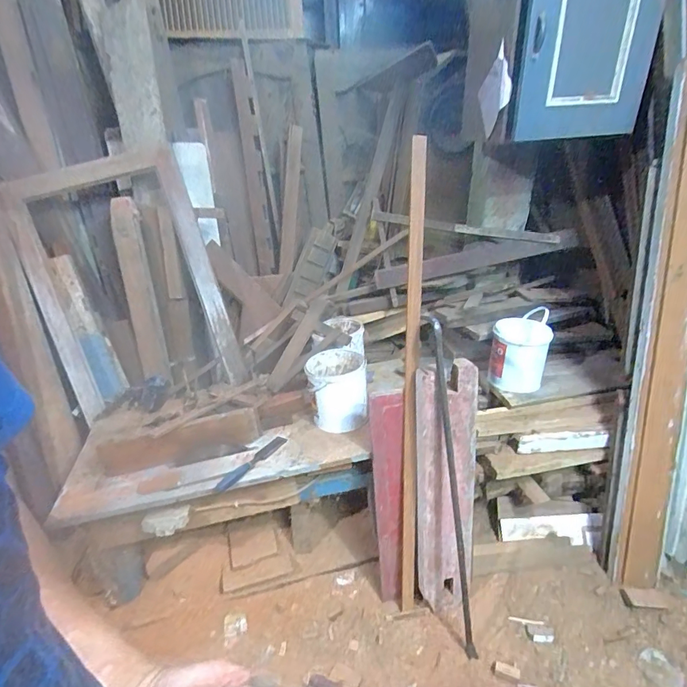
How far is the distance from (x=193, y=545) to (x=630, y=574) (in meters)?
1.41

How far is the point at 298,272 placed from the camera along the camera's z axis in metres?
2.04

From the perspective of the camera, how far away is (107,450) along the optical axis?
3.941 feet

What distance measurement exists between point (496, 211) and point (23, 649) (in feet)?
6.74

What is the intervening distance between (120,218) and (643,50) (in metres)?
1.85

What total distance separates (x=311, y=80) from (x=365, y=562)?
1.99 m

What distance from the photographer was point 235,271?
182.8 cm

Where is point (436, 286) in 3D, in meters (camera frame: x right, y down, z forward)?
(0.393, -0.239, 1.851)

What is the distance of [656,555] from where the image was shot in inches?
54.92

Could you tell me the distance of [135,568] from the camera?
1.31m

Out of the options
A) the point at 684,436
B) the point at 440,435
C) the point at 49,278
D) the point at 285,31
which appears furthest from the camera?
the point at 285,31

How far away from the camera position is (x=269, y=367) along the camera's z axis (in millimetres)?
1676

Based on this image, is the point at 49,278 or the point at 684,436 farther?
the point at 49,278

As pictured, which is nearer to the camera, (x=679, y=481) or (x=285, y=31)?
(x=679, y=481)

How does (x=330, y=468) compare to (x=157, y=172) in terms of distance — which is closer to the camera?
(x=330, y=468)

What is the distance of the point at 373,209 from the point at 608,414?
1240 millimetres

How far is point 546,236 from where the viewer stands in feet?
5.62

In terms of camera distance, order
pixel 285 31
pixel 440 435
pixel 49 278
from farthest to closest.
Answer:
pixel 285 31
pixel 49 278
pixel 440 435

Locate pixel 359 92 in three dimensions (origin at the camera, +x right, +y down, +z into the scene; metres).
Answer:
(0.081, -1.245, 2.171)

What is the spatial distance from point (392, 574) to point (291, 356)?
0.80 m

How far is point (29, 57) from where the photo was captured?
5.984ft

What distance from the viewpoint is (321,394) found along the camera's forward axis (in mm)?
1257

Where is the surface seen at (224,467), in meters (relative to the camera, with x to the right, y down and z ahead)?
(-0.328, 0.344, 1.210)
